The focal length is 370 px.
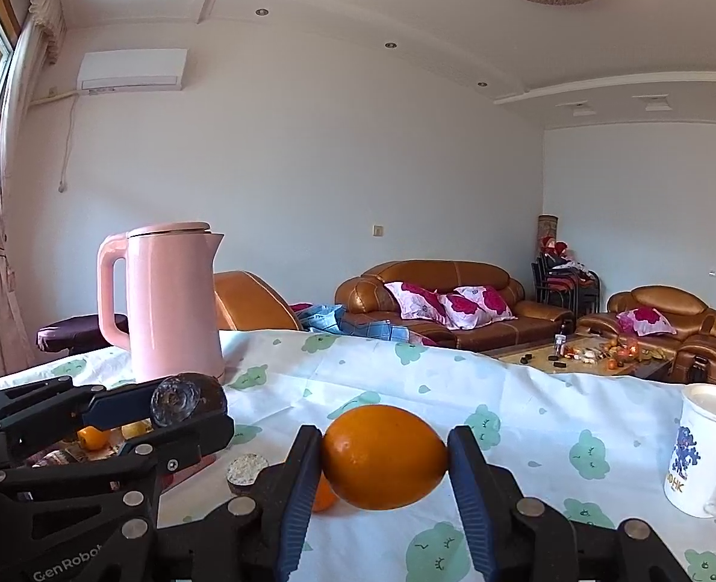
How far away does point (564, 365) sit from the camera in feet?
5.113

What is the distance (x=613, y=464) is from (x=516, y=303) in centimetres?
337.4

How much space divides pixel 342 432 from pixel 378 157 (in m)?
3.217

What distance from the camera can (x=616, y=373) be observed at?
4.701ft

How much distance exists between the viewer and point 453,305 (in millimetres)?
2724

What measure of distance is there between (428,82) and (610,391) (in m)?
3.709

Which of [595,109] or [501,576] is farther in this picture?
[595,109]

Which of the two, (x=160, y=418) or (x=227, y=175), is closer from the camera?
(x=160, y=418)

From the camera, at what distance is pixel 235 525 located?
6.5cm

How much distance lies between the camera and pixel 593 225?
3.706 metres

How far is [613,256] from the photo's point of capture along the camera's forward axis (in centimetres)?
349.1

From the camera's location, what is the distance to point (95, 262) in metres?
2.035

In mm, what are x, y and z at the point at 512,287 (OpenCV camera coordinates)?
(1564, -68, 3551)

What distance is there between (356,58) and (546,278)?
2.995 meters

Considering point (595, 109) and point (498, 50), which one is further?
point (595, 109)

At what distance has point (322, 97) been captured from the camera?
275.8 cm

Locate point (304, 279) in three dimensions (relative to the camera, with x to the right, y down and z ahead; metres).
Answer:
(-0.413, -0.090, 2.844)

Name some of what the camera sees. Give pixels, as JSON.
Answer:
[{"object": "white mug", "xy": [713, 455]}]
